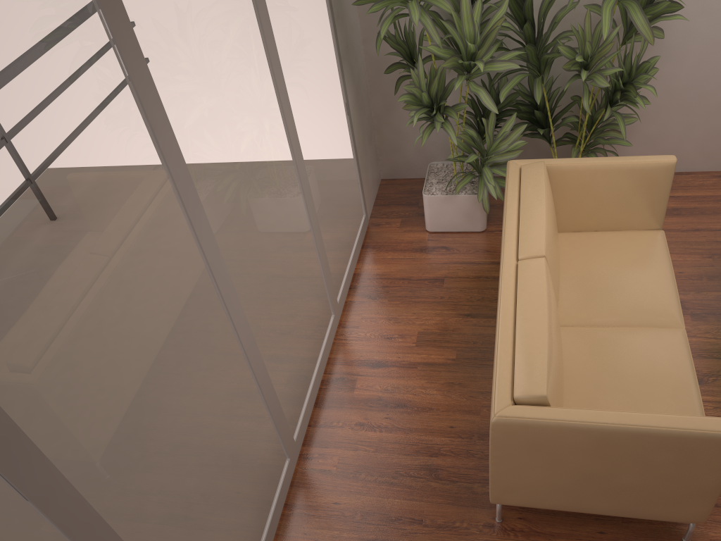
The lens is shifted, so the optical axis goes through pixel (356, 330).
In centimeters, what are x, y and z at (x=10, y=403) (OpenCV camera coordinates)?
(-76, 16, 137)

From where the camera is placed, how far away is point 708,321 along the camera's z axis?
3463 mm

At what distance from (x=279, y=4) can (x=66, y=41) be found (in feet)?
5.02

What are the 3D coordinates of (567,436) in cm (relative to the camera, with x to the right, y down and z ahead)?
(77, 38, 227)

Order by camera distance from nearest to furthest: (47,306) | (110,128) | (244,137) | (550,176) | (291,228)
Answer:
(47,306)
(110,128)
(244,137)
(291,228)
(550,176)

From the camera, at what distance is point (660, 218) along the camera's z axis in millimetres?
3423

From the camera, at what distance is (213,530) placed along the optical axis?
2340mm

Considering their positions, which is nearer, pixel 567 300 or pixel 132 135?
pixel 132 135

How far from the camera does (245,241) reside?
2.52 meters

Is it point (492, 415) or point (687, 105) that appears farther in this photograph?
point (687, 105)

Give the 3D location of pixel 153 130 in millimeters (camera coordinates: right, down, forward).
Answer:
(-601, -596, 1850)

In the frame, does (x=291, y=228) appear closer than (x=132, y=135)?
No

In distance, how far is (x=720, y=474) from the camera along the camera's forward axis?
225 cm

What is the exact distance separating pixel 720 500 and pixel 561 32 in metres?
2.91

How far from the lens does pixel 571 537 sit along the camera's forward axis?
8.99 feet

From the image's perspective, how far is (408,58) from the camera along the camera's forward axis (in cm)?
376

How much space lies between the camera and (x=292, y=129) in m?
2.97

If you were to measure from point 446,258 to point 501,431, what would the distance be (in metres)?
2.05

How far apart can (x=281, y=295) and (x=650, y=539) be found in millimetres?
1957

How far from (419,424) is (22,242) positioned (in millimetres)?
2288

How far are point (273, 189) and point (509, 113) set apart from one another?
1.97 meters

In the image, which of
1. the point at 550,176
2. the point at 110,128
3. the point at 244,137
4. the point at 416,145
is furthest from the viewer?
the point at 416,145

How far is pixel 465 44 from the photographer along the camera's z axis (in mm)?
3301
